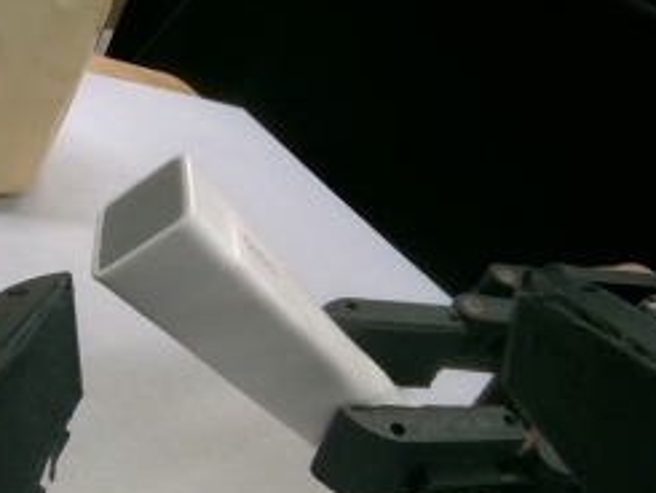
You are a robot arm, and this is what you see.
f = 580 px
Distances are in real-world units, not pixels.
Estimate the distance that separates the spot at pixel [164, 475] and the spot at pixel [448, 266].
about 97.3 cm
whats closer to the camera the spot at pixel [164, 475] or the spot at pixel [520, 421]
the spot at pixel [520, 421]
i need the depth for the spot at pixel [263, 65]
about 140.0 cm
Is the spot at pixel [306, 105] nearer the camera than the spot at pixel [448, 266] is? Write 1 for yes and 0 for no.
0
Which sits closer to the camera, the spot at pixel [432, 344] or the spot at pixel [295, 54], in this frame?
the spot at pixel [432, 344]
